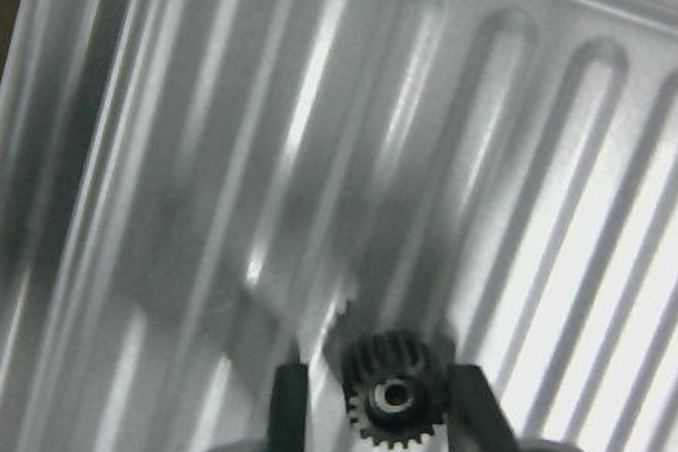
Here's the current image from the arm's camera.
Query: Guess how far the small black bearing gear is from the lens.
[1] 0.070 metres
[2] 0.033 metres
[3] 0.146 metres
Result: [3]
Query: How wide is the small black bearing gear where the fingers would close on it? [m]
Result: 0.020 metres
